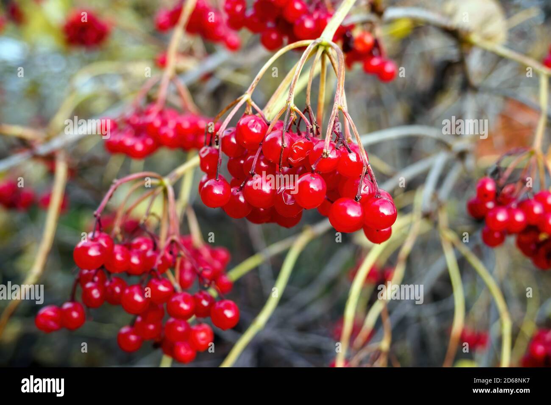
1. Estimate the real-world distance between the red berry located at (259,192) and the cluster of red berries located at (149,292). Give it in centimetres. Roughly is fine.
approx 6 centimetres
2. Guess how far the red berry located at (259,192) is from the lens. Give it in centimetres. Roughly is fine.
I'd say 15 centimetres.
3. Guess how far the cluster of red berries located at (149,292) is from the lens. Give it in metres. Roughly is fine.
0.19 metres, roughly.
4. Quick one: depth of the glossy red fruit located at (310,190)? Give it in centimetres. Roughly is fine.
The depth is 15 centimetres.
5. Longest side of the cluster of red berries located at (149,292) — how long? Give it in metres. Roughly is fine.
I'd guess 0.06 metres.
